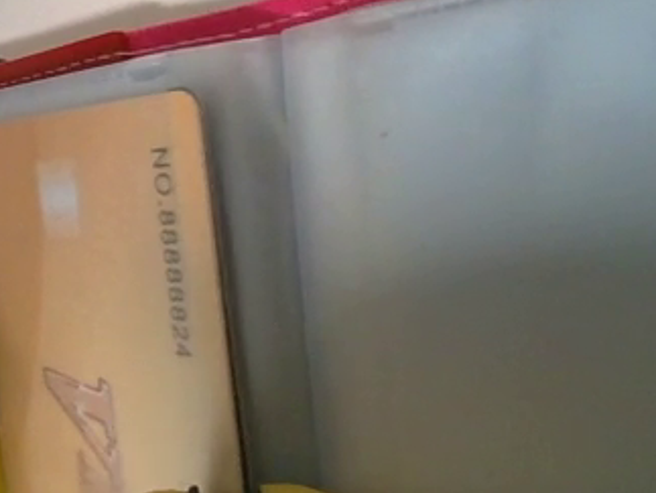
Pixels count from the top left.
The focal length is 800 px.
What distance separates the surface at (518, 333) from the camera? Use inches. 3.1
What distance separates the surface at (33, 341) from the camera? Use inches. 4.4
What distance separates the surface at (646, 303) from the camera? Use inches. 2.8
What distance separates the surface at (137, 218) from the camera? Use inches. 3.7
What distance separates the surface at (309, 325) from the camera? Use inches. 3.6
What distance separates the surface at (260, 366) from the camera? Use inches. 3.6
